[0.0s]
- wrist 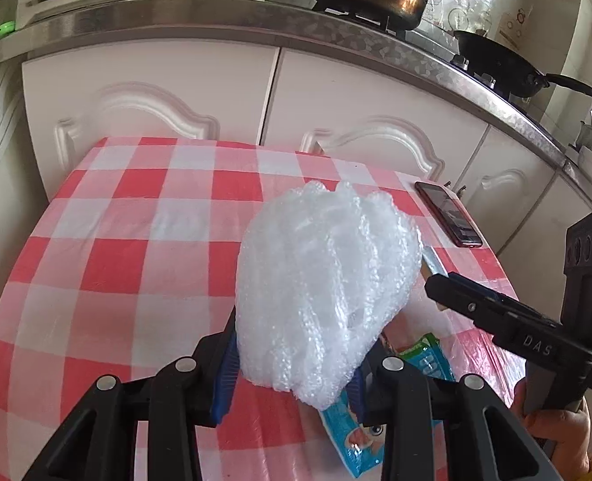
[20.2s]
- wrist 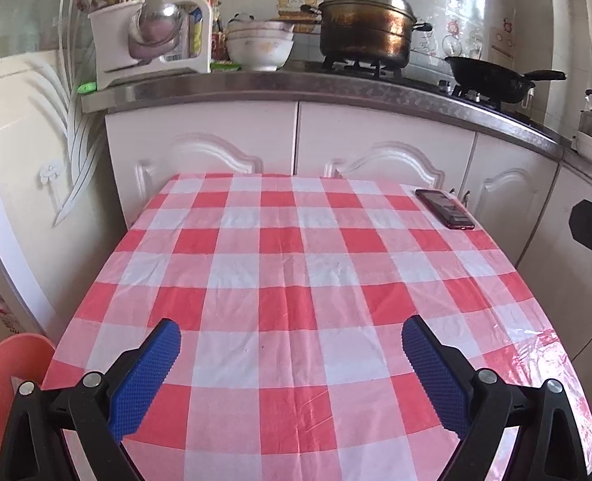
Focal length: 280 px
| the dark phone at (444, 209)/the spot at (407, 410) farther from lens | the dark phone at (444, 209) |
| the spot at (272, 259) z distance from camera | 324 millimetres |
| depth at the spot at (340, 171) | 546 millimetres |
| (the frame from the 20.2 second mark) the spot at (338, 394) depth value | 194 millimetres |
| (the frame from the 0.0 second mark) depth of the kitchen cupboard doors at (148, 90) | 288 millimetres |
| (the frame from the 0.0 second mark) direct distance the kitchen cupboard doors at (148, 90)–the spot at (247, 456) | 404 millimetres |
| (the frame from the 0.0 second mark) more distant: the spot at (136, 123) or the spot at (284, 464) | the spot at (136, 123) |
